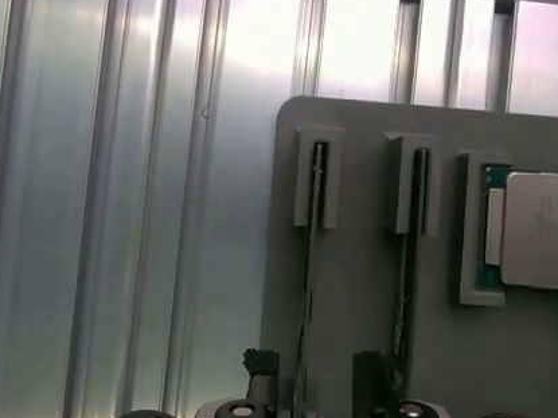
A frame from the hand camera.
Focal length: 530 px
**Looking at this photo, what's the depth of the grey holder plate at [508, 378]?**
Roughly 21.1 centimeters from the viewpoint.

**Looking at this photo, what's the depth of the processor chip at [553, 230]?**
Roughly 19.6 centimeters from the viewpoint.

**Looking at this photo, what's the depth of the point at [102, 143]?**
Roughly 21.5 centimeters from the viewpoint.

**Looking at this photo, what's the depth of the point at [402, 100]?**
Roughly 21.6 centimeters from the viewpoint.

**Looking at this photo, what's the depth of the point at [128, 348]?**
Roughly 21.8 centimeters from the viewpoint.

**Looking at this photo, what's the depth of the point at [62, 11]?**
Roughly 21.2 centimeters from the viewpoint.

